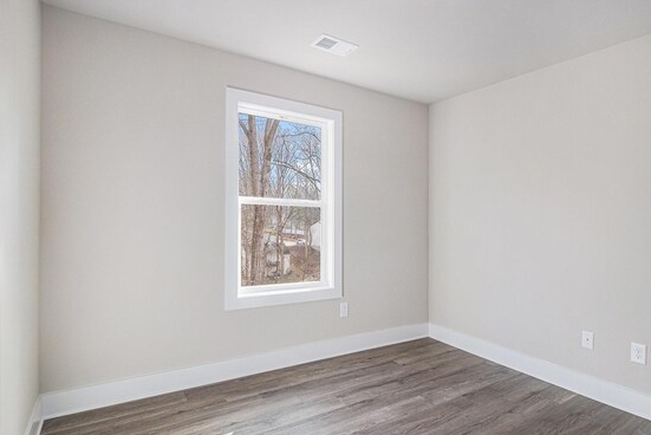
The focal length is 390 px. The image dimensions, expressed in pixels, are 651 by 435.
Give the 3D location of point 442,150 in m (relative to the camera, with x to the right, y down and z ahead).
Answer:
(1.21, -0.68, 4.01)

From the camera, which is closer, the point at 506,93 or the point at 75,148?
the point at 75,148

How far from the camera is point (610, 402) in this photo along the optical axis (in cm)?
256

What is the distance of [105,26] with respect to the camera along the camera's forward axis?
103 inches

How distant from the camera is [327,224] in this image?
3.57 meters

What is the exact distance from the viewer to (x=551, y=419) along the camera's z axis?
2.37 metres

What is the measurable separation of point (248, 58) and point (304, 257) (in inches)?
66.4

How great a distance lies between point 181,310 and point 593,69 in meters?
3.40

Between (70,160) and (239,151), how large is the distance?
3.68 ft

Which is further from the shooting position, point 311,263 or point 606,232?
point 311,263

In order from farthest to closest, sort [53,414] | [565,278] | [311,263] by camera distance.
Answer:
[311,263] → [565,278] → [53,414]

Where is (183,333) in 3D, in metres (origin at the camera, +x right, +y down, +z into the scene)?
(-1.01, 0.83, 2.82)

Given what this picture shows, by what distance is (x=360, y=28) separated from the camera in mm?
2592

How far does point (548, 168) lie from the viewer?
9.98ft

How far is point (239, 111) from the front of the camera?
3176 millimetres

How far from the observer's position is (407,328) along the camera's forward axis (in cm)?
394

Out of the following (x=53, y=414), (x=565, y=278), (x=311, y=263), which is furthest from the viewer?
(x=311, y=263)

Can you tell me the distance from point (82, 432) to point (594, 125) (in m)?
3.83

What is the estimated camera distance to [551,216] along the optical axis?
9.89 feet

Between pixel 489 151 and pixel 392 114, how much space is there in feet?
3.29

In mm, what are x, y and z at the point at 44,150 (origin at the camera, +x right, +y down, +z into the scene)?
(-1666, -394, 2417)

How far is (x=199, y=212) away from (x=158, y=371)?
1140 millimetres

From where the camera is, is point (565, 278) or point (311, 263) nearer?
point (565, 278)
